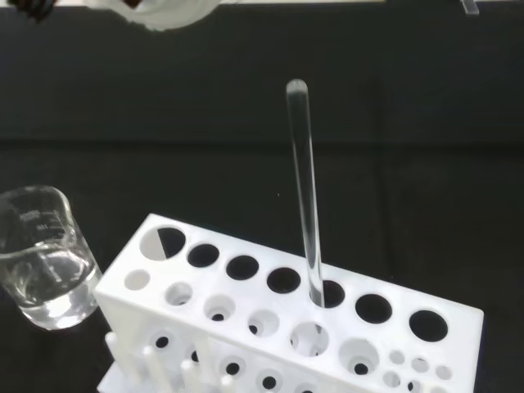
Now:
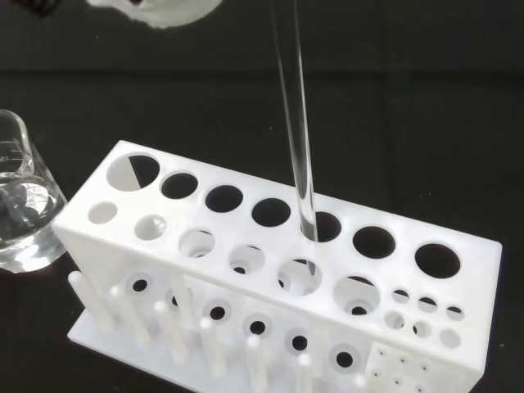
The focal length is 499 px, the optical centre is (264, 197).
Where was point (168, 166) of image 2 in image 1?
[193, 238]
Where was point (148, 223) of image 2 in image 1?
[176, 290]
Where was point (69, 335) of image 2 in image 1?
[98, 387]
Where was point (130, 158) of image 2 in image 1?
[159, 230]
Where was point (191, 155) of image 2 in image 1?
[207, 220]
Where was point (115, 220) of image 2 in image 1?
[147, 287]
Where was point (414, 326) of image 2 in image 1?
[409, 384]
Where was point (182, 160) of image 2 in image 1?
[205, 232]
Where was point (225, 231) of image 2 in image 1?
[244, 297]
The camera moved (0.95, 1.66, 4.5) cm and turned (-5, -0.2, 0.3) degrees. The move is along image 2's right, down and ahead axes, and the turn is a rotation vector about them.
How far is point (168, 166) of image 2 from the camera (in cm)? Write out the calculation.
In image 1: (193, 238)
Lens distortion: small
Corrected for the turn = (193, 238) rotated by (5, 0.2, -0.3) degrees = (195, 195)
Disparity in y = 195 − 166 = 29 px
Pixels from centre = 195 − 197 = -2 px
Depth = (focal length × move down − pixels from centre × move ahead) ÷ disparity = (499 × 1.66 − (-2) × 4.5) ÷ 29 = (828.34 − (-9)) ÷ 29 = 837.34 ÷ 29 = 28.9 cm
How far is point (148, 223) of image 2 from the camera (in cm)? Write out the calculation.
In image 1: (176, 290)
Lens distortion: small
Corrected for the turn = (176, 290) rotated by (5, 0.2, -0.3) degrees = (179, 246)
Disparity in x = 179 − 148 = 31 px
Pixels from centre = 179 − 264 = -85 px
Depth = (focal length × move right − pixels from centre × move ahead) ÷ disparity = (499 × 0.95 − (-85) × 4.5) ÷ 31 = (474.05 − (-382.5)) ÷ 31 = 856.55 ÷ 31 = 27.6 cm
